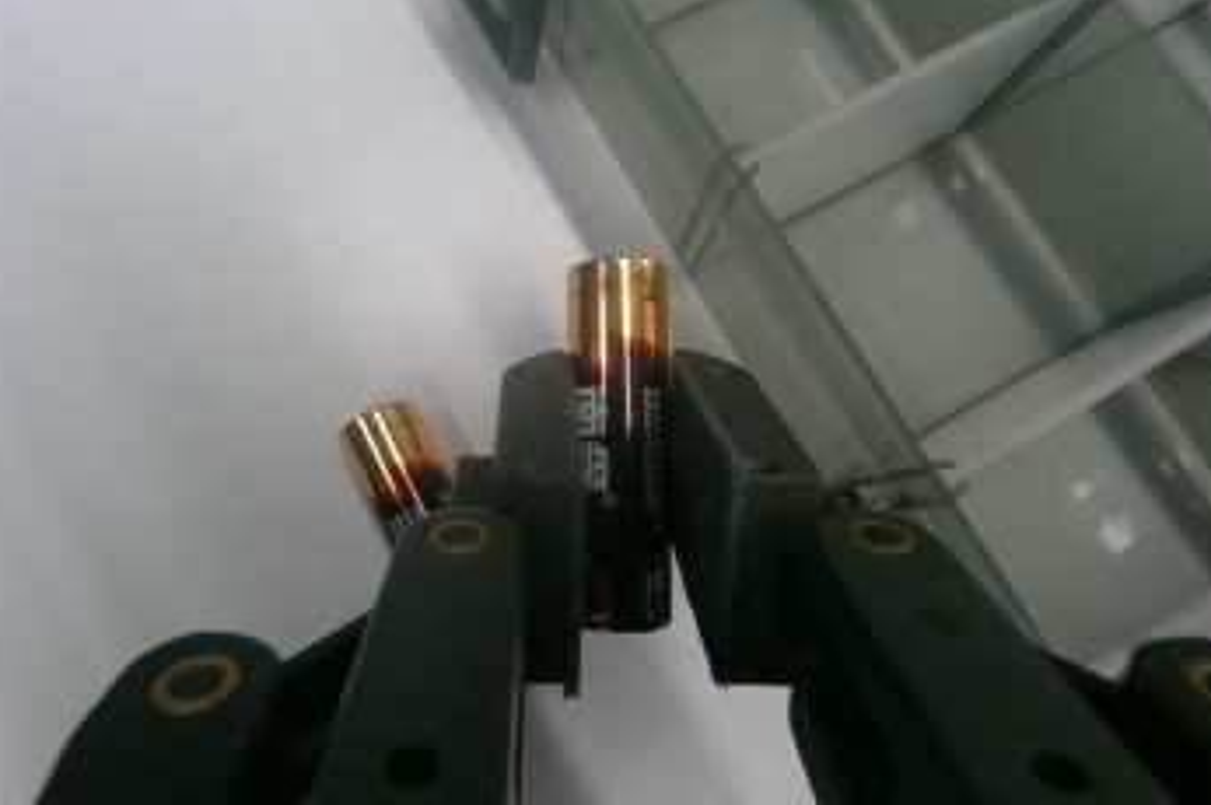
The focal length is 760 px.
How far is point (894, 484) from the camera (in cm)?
10.0
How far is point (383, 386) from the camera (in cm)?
14.0
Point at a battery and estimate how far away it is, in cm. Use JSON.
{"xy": [617, 425], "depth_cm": 9.7}
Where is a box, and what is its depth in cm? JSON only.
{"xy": [964, 295], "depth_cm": 14.3}
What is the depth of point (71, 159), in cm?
14.9
